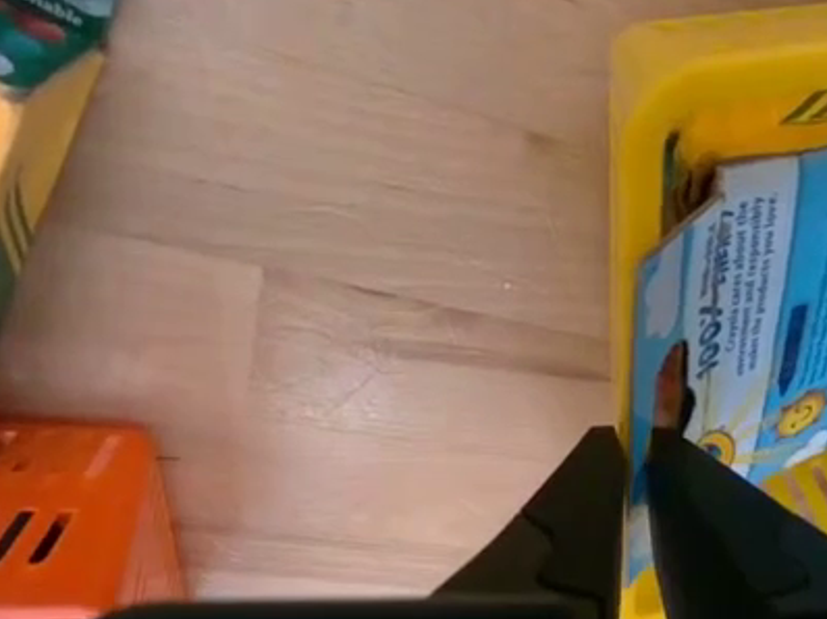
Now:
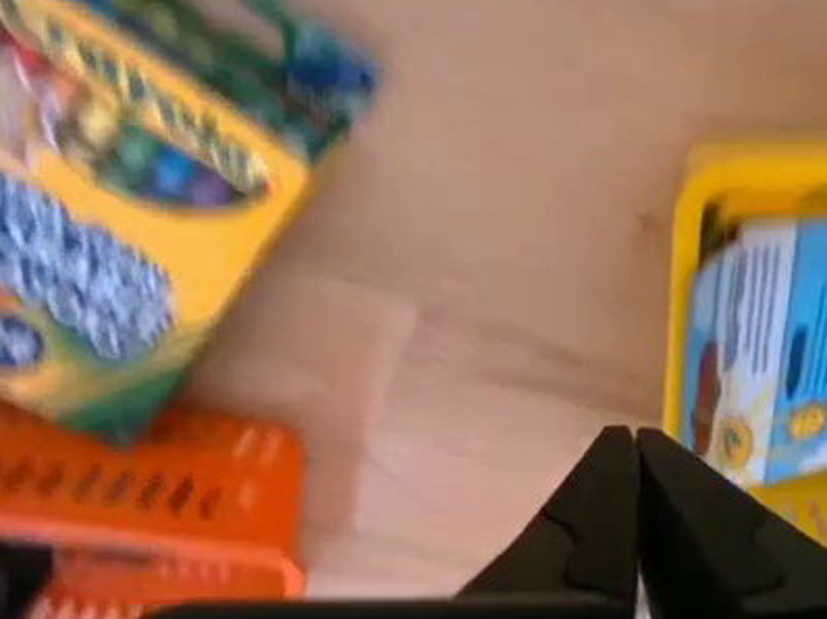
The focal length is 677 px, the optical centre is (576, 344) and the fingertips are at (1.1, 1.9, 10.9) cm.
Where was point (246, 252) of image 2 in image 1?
out of view
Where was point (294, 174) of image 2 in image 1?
out of view
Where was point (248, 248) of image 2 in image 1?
out of view
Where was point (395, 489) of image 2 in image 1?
[286, 482]
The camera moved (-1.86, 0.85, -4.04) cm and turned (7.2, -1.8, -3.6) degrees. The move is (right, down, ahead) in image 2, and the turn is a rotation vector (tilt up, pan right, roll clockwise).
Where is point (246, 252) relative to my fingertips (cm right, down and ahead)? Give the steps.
Match in image 1: out of view, so can't triangulate
Estimated depth ≈ 14.8 cm
Right of the camera = (x - centre x) * depth / focal length = (246 - 576) * 14.8 / 677 = -7.2 cm
Down from the camera = (y - centre y) * depth / focal length = (252 - 344) * 14.8 / 677 = -2.0 cm
Offset = (right, down, depth) - fingertips = (-7.2, -2.0, 14.8) - (1.1, 1.9, 10.9) = (-8.3, -3.9, 3.9) cm
Between the fingers? no
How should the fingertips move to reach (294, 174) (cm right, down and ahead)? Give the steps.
Match in image 1: out of view, so can't triangulate
Estimated depth ≈ 14.0 cm
Right of the camera = (x - centre x) * depth / focal length = (294 - 576) * 14.0 / 677 = -5.8 cm
Down from the camera = (y - centre y) * depth / focal length = (174 - 344) * 14.0 / 677 = -3.5 cm
Offset = (right, down, depth) - fingertips = (-5.8, -3.5, 14.0) - (1.1, 1.9, 10.9) = (-6.9, -5.4, 3.1) cm
Between the fingers? no
